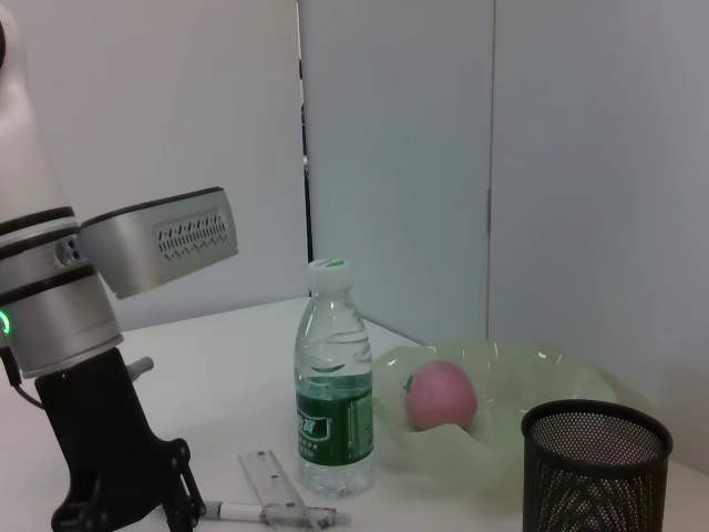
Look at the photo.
distance from camera to the plate @ (553, 382)?
Options: 63.0 centimetres | 31.5 centimetres

63.0 centimetres

Could you check which is nearer to the camera, the surface at (378, 280) or the surface at (379, 430)?
Options: the surface at (378, 280) | the surface at (379, 430)

the surface at (379, 430)

Compare the peach @ (440, 397) with the surface at (27, 315): which one is closer to the camera?
Options: the peach @ (440, 397) | the surface at (27, 315)

the surface at (27, 315)

In this picture, how far from the camera is the surface at (197, 187)?
Options: 59.6 centimetres | 94.3 centimetres

94.3 centimetres

Estimate depth: the surface at (447, 399).
Options: 195.8 centimetres | 58.3 centimetres | 31.8 centimetres | 106.9 centimetres

58.3 centimetres

How far does the camera sit from the surface at (335, 458)?
Options: 203.4 centimetres | 50.4 centimetres | 101.2 centimetres

50.4 centimetres

